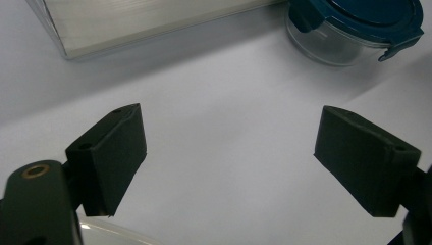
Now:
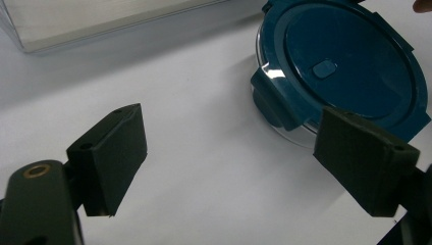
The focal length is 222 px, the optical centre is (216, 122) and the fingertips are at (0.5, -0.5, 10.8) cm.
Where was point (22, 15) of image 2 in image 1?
[67, 27]
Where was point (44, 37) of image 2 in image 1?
[84, 45]
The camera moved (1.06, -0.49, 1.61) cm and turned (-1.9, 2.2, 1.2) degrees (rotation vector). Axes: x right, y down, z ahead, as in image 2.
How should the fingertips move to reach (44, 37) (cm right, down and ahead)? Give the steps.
In image 1: (84, 45)
Lens distortion: small
Corrected for the turn = (84, 45) rotated by (1.9, -2.2, -1.2) degrees = (69, 38)
Parallax in x = 69 - 44 = 25 px
Pixels from centre = 69 - 216 = -147 px
Depth = (focal length * move right - pixels from centre * move ahead) / parallax = (222 * 1.06 - (-147) * 1.61) / 25 = (235.32 - (-236.67)) / 25 = 471.99 / 25 = 18.9 cm
Right of the camera: about -14.8 cm
Down from the camera: about -7.4 cm
From the fingertips = (right, down, depth) - fingertips = (-14.8, -7.4, 18.9) - (0.5, -0.5, 10.8) = (-15.3, -6.9, 8.1) cm
Would the fingertips close on that exact spot? no
